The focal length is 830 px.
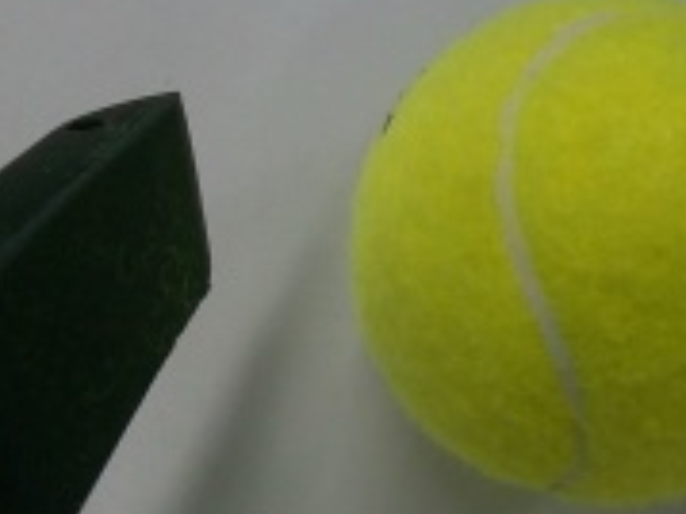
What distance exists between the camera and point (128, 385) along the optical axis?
88 millimetres

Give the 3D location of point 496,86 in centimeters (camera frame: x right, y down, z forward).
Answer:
(1.6, -1.8, 8.6)

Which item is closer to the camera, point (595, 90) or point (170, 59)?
point (595, 90)

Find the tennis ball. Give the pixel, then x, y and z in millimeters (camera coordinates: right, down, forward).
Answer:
[607,247], at (26, -1, 78)

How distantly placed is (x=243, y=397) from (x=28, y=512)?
0.062 meters

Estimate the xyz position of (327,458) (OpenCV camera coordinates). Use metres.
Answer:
(-0.002, 0.031, 0.133)

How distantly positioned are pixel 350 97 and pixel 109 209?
79 millimetres

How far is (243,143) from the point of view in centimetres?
15.1

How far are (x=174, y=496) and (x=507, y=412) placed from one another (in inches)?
2.46

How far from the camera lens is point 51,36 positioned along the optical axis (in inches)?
6.24

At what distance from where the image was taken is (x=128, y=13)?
0.161 m

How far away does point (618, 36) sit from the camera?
0.280 feet

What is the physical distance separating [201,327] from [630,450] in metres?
0.075

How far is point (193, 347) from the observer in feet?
0.455

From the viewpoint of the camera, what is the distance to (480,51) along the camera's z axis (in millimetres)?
92

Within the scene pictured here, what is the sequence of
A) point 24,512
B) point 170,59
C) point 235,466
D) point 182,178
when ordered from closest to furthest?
point 24,512 → point 182,178 → point 235,466 → point 170,59

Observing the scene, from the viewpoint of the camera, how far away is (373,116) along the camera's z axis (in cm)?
15.4

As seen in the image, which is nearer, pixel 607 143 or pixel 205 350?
pixel 607 143
